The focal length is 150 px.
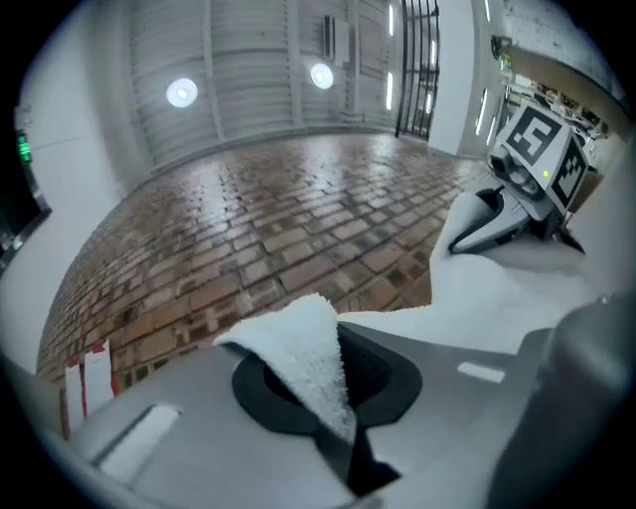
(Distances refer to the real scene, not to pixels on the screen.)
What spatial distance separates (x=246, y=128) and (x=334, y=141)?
2.077m

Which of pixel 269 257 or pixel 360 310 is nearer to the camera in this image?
pixel 360 310

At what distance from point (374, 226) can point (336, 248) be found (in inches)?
5.57

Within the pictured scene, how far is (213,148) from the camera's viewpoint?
6.861ft

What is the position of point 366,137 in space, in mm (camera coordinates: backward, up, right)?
(-1880, 1736, 706)

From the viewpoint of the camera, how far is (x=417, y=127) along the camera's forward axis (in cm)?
214.7

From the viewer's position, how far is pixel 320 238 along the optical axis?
14.70 inches

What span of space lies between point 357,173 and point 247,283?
0.715 metres

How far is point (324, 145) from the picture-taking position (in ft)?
4.275

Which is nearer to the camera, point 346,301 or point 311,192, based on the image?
point 346,301

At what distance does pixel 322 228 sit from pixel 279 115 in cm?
343.1

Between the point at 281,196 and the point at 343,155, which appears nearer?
the point at 281,196

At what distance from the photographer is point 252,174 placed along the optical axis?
0.765 meters

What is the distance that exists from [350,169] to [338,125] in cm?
338.5

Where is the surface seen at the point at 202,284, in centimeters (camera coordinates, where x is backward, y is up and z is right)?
(-28.1, -7.1, -26.0)

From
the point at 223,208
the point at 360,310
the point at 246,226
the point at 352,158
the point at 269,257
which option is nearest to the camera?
the point at 360,310

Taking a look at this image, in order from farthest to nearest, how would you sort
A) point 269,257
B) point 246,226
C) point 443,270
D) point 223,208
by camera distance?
point 223,208 > point 246,226 > point 269,257 > point 443,270

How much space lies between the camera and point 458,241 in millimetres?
147

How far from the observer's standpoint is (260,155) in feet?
3.757

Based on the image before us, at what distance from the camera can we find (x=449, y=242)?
156 millimetres

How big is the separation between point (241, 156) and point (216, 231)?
4.123 ft

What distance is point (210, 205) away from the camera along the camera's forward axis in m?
0.537

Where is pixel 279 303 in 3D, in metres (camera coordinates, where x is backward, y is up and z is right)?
(-0.258, -0.092, -0.071)
